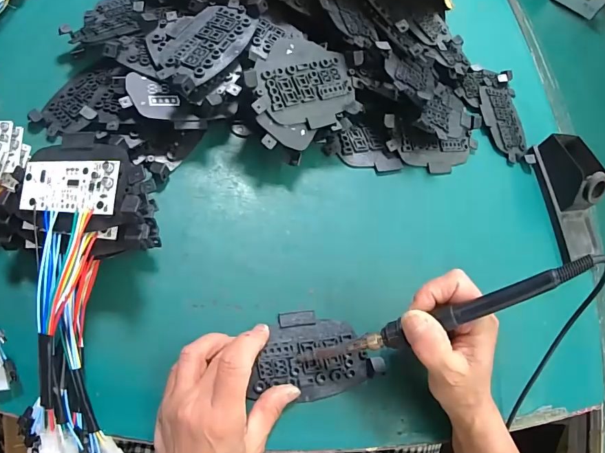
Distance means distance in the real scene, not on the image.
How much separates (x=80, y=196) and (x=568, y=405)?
491mm

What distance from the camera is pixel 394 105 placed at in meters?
0.407

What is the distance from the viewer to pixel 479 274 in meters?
0.384

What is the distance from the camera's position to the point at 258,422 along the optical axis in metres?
0.269

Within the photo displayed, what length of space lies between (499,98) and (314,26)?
24.8cm

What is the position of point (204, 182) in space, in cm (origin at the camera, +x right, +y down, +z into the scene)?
(-8.3, -3.7, 35.1)

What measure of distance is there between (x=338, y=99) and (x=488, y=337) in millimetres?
236

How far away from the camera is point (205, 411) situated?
0.771ft

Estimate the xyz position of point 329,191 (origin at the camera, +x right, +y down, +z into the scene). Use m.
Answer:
(0.024, -0.031, 0.375)

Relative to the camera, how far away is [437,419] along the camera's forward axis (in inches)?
12.56

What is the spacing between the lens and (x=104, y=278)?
0.306 metres

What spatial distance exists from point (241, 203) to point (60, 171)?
151 mm

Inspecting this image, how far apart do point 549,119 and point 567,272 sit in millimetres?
376

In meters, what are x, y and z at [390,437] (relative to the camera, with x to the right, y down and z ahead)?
(0.071, 0.171, 0.306)

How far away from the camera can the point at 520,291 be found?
237 millimetres

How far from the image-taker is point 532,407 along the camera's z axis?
0.350 meters

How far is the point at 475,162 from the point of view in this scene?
429mm

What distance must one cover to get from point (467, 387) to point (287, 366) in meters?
0.134
